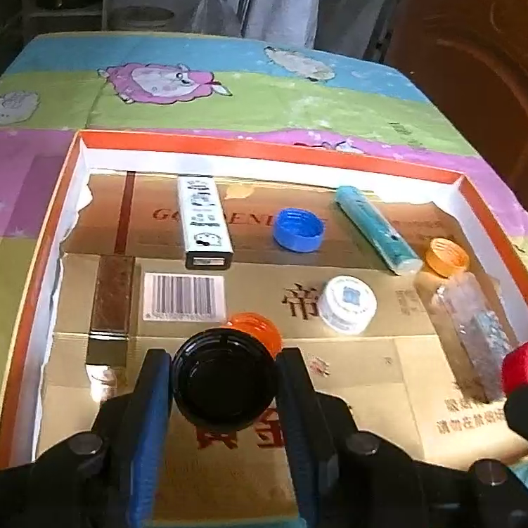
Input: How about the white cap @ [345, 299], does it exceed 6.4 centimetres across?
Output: no
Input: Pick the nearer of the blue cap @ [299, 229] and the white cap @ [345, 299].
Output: white cap
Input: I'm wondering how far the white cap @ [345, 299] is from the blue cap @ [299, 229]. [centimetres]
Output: 6.4
